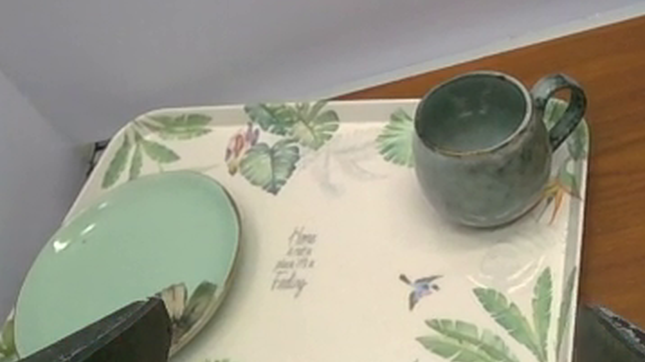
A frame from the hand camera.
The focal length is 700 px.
**Question:** When packing items in order from the camera's right side to its left side, would the gripper be packed before the grey mug?
**Answer:** no

**Question:** Which image half, right or left, should the arm drop a lid in so it is on the other side from the grey mug?
**Answer:** left

